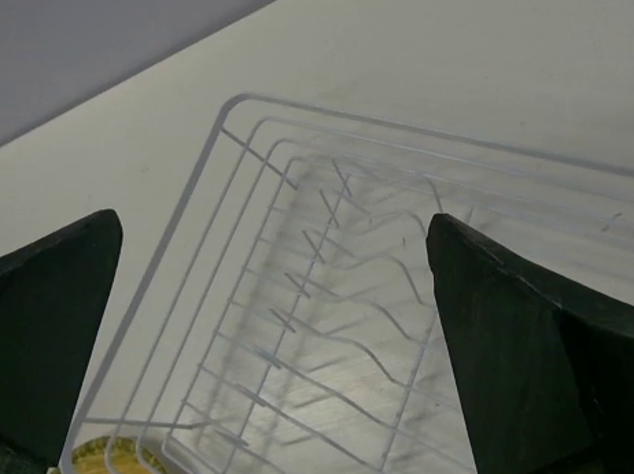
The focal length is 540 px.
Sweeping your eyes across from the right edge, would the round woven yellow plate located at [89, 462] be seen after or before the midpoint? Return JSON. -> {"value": "after"}
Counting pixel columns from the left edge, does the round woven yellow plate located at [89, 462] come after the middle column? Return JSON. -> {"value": "no"}
